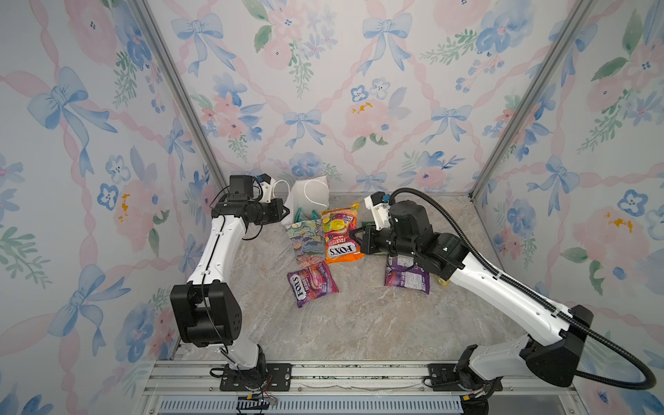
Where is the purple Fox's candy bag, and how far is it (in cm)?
(310, 283), 90.5 cm
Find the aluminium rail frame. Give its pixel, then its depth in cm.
(215, 385), 74.2 cm
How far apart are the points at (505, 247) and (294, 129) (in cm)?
97.2
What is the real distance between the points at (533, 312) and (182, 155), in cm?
107.8
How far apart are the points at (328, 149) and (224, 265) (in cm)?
73.1
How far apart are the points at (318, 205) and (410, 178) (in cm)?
57.1
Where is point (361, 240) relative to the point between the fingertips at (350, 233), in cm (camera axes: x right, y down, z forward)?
2.8, 1.7, -2.5
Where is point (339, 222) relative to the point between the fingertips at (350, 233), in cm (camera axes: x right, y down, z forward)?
-3.0, -3.2, 1.7
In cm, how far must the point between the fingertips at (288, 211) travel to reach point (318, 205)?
10.5
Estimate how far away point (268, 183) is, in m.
0.77
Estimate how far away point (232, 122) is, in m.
0.99
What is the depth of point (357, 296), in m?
0.91
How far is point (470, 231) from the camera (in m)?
1.10
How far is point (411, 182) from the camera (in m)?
1.23
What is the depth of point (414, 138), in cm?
104.9
